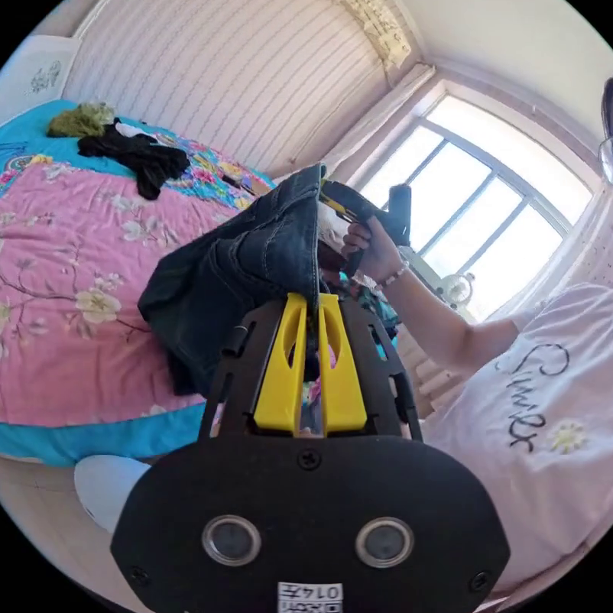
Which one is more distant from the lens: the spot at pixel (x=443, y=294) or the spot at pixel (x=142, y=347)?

The spot at pixel (x=443, y=294).

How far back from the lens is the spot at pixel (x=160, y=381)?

32.4 cm.

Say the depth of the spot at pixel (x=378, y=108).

151.2 cm.

